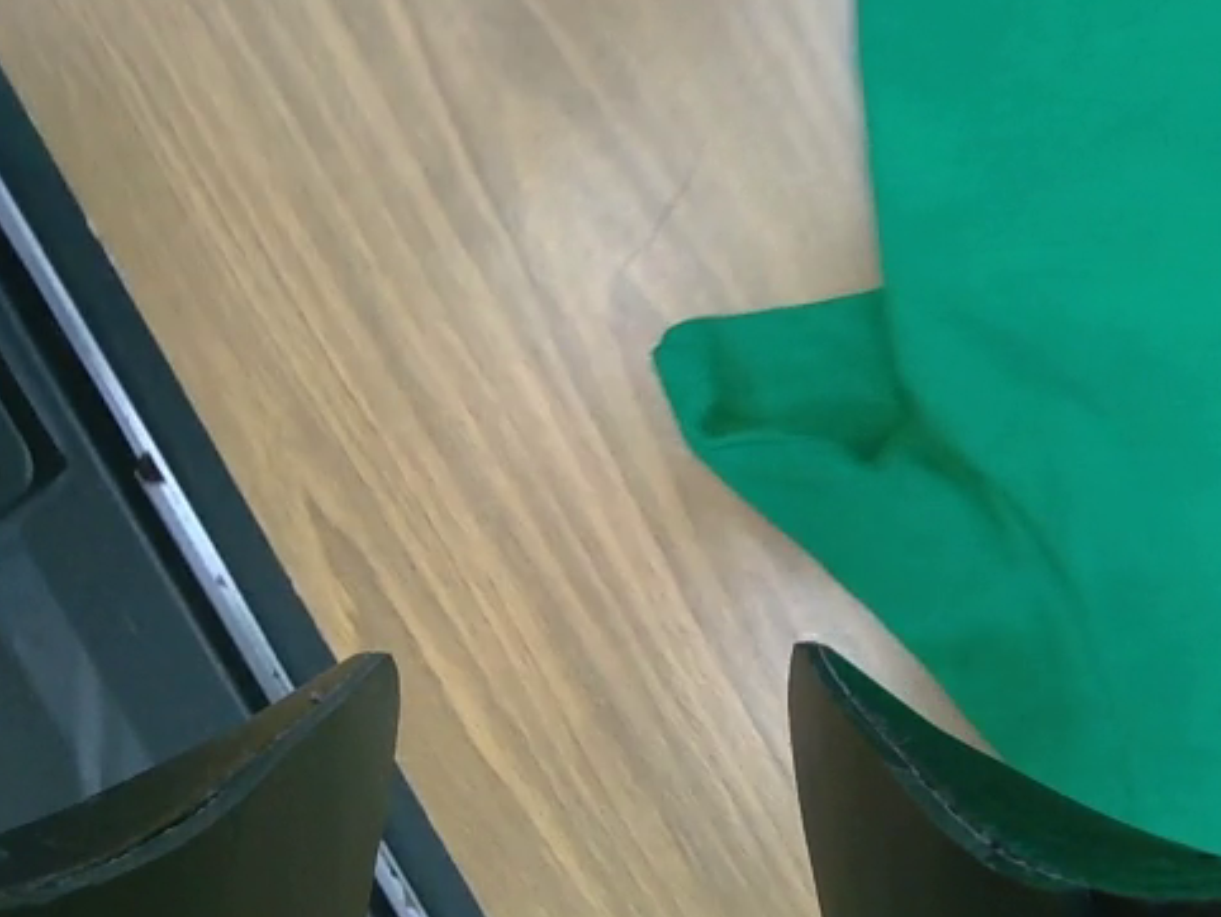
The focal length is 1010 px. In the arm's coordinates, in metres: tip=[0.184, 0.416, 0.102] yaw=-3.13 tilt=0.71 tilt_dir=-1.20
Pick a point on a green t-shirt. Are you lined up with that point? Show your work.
Green t-shirt: at (1113, 444)
Where the gripper would land, going straight down: (701, 558)
Error right in the image ≈ 0.079 m
Error up in the image ≈ 0.027 m
Image right, in the arm's axes = (cos(yaw), sin(yaw)) = (cos(-3.13), sin(-3.13)) = (-1.000, -0.012)
Image up, in the arm's axes = (-sin(yaw), cos(yaw)) = (0.012, -1.000)
Move = error right · image right + error up · image up = 0.079 · (-1.000, -0.012) + 0.027 · (0.012, -1.000) = (-0.079, -0.028) m
Goal = tip + move = (0.184, 0.416) + (-0.079, -0.028) = (0.105, 0.388) m
Length of the move = √((-0.079)² + (-0.028)²) = 0.084 m
Lined up (within 0.02 m)? 0.084 ≥ 0.02, so no
